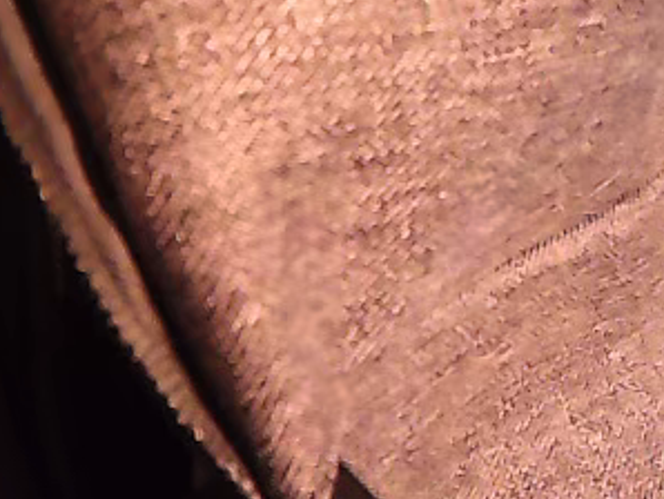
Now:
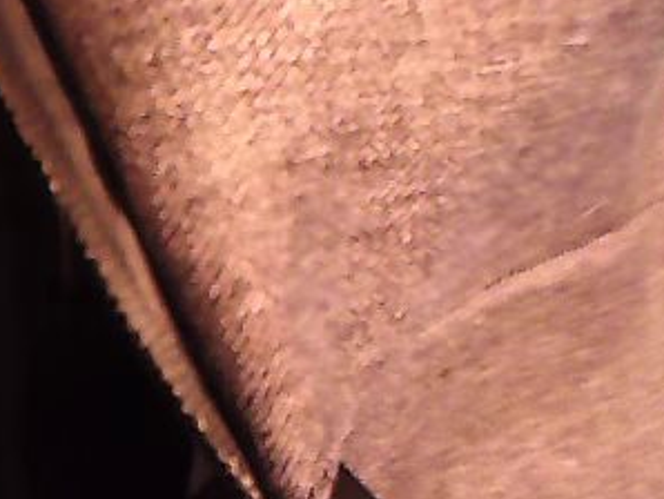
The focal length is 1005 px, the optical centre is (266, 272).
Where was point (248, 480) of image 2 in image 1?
moved
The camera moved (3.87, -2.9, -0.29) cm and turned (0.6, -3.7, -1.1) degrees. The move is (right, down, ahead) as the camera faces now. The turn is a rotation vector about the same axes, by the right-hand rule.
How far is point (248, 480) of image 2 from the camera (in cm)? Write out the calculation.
Match in image 1: it moved, so can't triangulate
Estimated depth: about 10.9 cm
